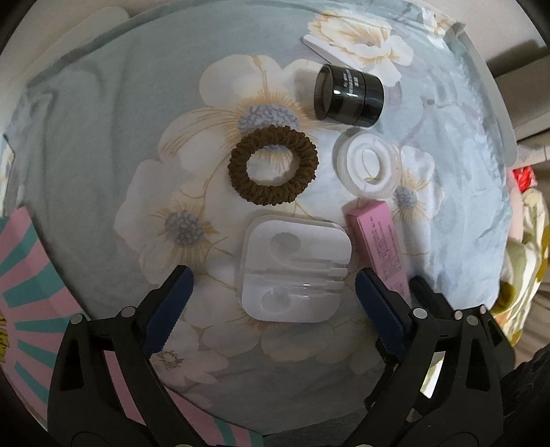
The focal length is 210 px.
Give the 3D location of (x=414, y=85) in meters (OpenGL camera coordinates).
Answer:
(0.116, 0.114, -0.117)

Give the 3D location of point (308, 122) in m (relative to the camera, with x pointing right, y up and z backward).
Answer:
(0.021, 0.060, -0.115)

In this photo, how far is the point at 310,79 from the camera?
0.11 meters

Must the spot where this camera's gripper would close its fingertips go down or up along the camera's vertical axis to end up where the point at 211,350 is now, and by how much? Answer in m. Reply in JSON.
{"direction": "down", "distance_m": 0.042}

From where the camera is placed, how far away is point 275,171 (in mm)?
113

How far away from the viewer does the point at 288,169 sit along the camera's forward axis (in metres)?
0.11

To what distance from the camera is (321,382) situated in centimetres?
11.7

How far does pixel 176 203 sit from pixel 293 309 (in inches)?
3.41

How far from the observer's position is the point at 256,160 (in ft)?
0.36

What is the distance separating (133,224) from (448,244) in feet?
0.76

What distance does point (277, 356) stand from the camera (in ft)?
0.37

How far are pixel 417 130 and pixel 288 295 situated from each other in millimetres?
150

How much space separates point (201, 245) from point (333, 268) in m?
0.07

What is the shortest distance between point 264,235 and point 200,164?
0.05 m

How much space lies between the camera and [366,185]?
115mm

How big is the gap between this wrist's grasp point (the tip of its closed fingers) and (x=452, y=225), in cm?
15.3

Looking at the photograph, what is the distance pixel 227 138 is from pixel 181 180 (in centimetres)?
3.5

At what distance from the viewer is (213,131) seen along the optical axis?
0.11 metres

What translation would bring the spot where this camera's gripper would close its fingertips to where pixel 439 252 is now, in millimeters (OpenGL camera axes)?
(134, 11, -1)

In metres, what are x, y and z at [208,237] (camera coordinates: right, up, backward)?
(-0.035, -0.008, -0.110)

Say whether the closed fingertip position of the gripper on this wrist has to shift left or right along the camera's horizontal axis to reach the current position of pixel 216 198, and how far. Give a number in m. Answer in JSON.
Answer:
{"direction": "left", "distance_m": 0.031}

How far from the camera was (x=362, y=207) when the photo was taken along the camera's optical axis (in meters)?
0.12
